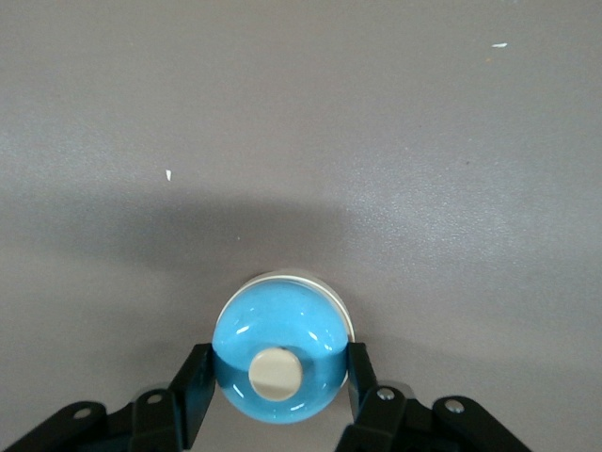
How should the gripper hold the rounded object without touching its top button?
Grip it gently by opposite sides.
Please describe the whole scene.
The view looks down on a plain, greyish surface with soft reflections, a shadow and a few small white flecks. Near the bottom, a glossy blue dome with an off-white button and rim sits between two black gripper fingers. The rest of the surface is mostly empty.
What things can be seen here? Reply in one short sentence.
A shiny blue dome with a pale button and rim, two black gripper fingers, and a few tiny white specks on a grey surface.
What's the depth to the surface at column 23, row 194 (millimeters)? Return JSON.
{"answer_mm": 178}
